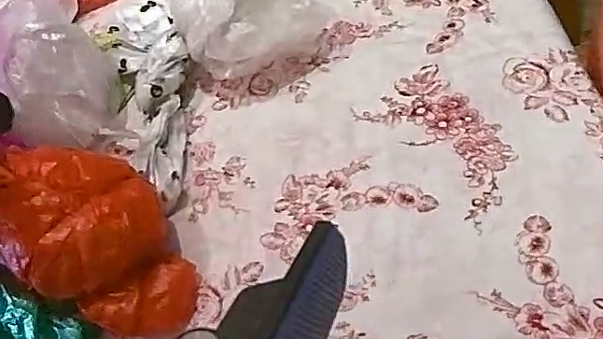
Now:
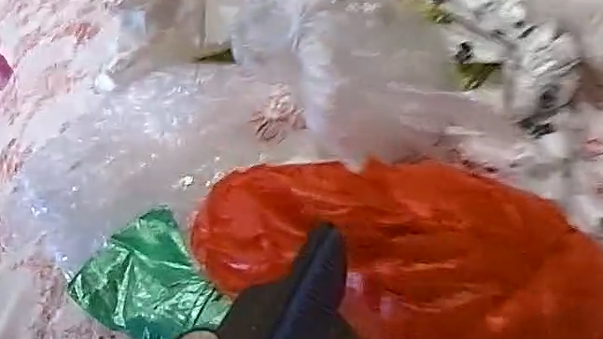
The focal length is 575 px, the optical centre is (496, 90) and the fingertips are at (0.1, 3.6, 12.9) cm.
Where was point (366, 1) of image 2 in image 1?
[54, 31]
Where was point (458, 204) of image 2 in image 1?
[49, 169]
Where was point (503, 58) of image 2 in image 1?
[142, 65]
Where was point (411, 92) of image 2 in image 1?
[75, 101]
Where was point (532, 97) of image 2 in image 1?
[147, 90]
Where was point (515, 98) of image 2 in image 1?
[138, 93]
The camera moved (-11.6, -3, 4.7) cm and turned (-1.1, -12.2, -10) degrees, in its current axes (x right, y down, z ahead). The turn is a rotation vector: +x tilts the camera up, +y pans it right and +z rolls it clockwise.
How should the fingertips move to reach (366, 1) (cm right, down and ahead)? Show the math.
Match in image 1: (54, 31)
Lens distortion: too large to triangulate
Depth by eye ≈ 19.5 cm
Right of the camera = (x − centre x) × depth ÷ focal length = (366 − 496) × 19.5 ÷ 575 = -4.4 cm
Down from the camera = (y − centre y) × depth ÷ focal length = (1 − 90) × 19.5 ÷ 575 = -3.0 cm
From the fingertips = (right, down, depth) − fingertips = (-4.4, -3.0, 19.5) − (0.1, 3.6, 12.9) = (-4.5, -6.6, 6.6) cm
Between the fingers? no
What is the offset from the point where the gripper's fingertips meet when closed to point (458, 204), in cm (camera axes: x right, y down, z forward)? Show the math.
Match in image 1: (49, 169)
Lens distortion: too large to triangulate
Depth by eye ≈ 13.8 cm
Right of the camera = (x − centre x) × depth ÷ focal length = (458 − 496) × 13.8 ÷ 575 = -0.9 cm
Down from the camera = (y − centre y) × depth ÷ focal length = (204 − 90) × 13.8 ÷ 575 = 2.7 cm
From the fingertips = (right, down, depth) − fingertips = (-0.9, 2.7, 13.8) − (0.1, 3.6, 12.9) = (-1.0, -0.9, 0.9) cm
Between the fingers? maybe
